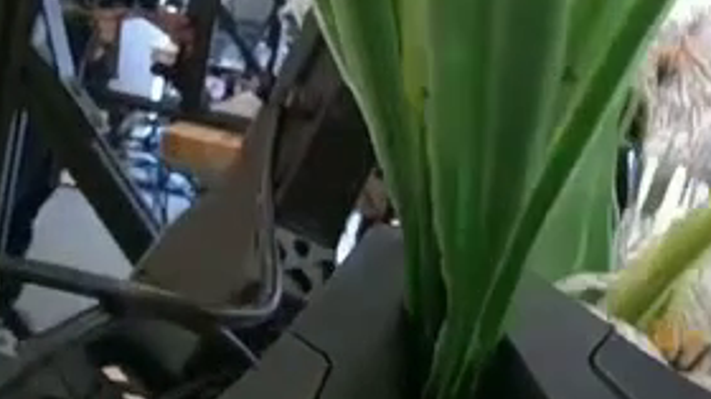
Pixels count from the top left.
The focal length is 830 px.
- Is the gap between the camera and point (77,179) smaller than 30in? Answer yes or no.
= Yes.
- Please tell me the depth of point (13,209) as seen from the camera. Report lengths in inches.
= 17.8
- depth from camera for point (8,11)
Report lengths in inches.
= 16.1
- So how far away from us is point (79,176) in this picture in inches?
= 16.9
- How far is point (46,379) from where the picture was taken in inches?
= 10.6
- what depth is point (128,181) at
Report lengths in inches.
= 17.1
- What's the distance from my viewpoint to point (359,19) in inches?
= 3.0
